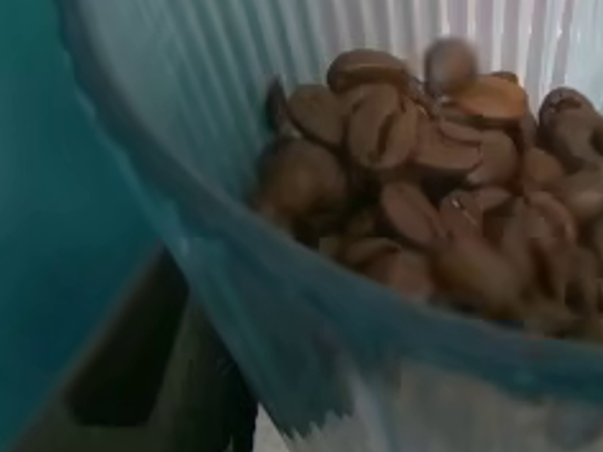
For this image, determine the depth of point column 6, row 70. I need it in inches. Depth: 8.4 in.
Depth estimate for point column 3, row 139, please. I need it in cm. Approximately 21.7 cm.
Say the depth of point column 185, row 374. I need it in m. About 0.088 m.
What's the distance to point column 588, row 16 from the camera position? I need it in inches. Approximately 5.4 in.
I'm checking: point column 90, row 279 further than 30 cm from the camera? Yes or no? No
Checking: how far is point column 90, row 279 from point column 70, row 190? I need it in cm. About 2.9 cm apart.
